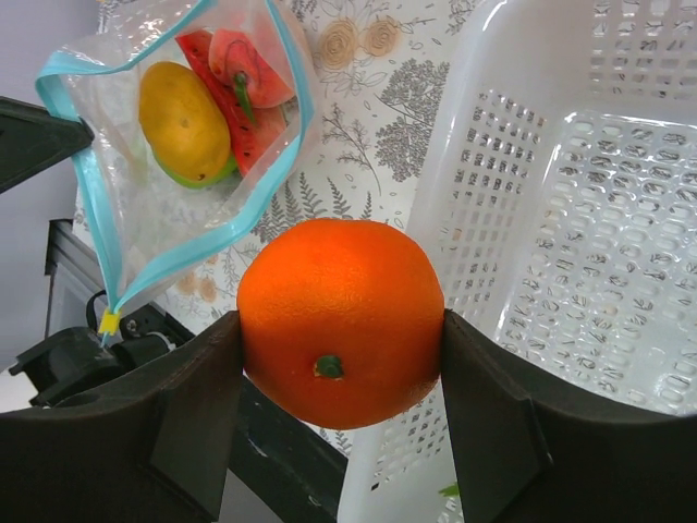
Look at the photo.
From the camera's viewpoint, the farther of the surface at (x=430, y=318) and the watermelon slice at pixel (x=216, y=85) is the watermelon slice at pixel (x=216, y=85).
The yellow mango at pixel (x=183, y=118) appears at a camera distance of 30.6 centimetres.
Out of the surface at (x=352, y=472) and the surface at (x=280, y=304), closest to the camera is the surface at (x=280, y=304).
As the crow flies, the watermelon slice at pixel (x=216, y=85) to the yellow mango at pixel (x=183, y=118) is 5.1 centimetres.
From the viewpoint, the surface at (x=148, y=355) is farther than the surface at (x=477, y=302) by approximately 19.4 centimetres.
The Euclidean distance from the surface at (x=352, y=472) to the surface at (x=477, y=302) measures 13.2 centimetres.
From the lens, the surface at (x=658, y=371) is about 25.4 centimetres away.
